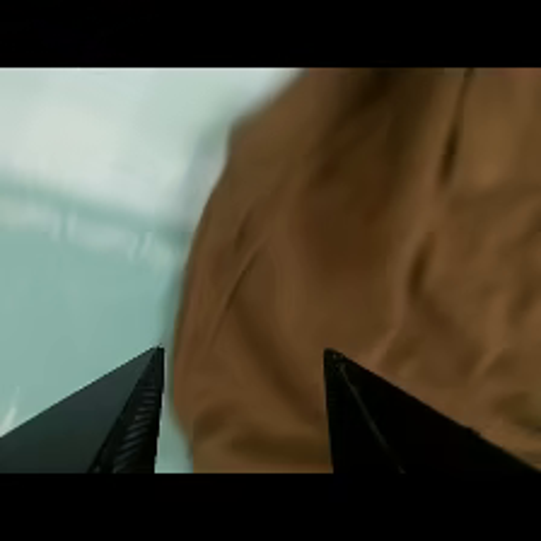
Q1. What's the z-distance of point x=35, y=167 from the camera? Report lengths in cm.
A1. 24.0

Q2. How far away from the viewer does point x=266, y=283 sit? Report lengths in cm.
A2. 29.2

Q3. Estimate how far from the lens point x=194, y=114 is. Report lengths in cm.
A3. 24.6

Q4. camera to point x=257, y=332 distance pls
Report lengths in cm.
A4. 30.3

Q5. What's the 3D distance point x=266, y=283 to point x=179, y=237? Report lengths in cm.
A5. 5.1

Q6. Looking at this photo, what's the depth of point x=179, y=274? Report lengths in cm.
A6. 28.0

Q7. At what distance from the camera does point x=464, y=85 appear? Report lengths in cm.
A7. 26.8

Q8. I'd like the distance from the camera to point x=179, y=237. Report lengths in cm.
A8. 27.1

